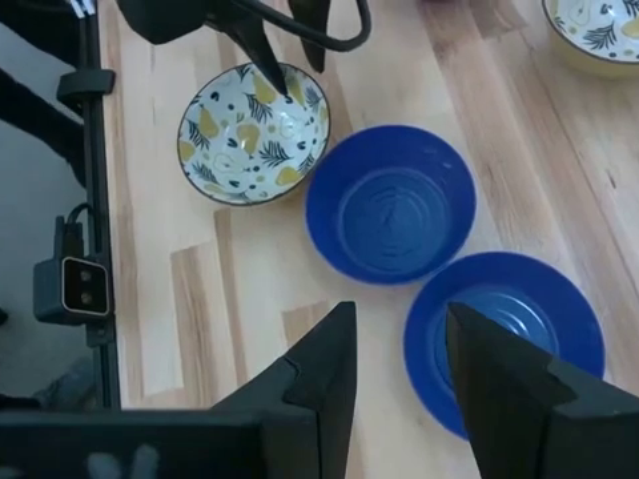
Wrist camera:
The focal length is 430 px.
depth of the surface at (273, 321)
a) 33.8 centimetres
b) 18.7 centimetres
c) 61.4 centimetres
a)

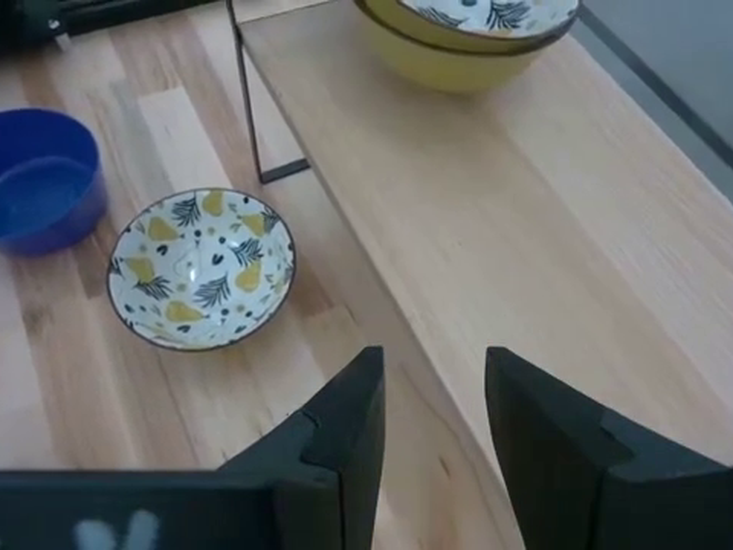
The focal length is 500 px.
depth of the surface at (133, 448)
a) 19.3 centimetres
b) 11.4 centimetres
c) 32.6 centimetres
d) 55.1 centimetres
c)

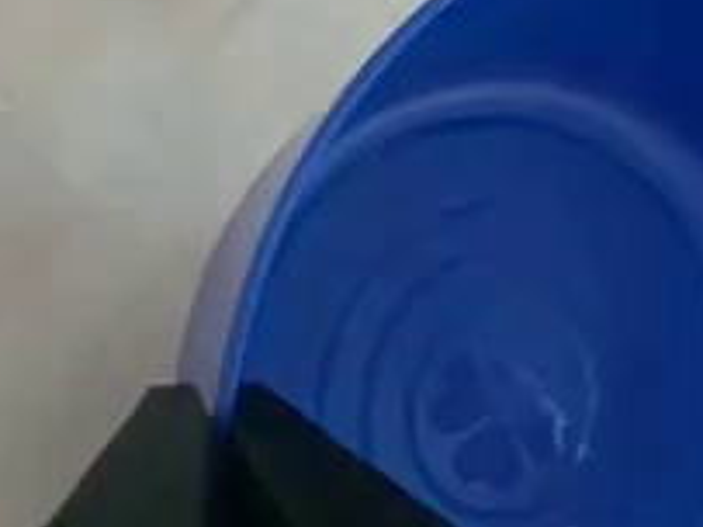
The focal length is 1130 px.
depth of the surface at (628, 320)
a) 17.2 centimetres
b) 27.1 centimetres
a)

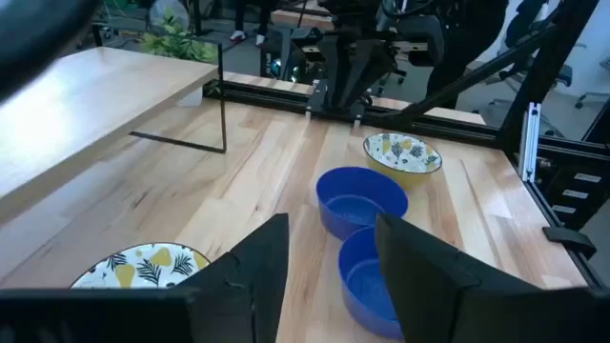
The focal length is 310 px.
depth of the surface at (363, 101)
a) 130.8 centimetres
b) 70.3 centimetres
c) 20.3 centimetres
d) 37.7 centimetres
b)

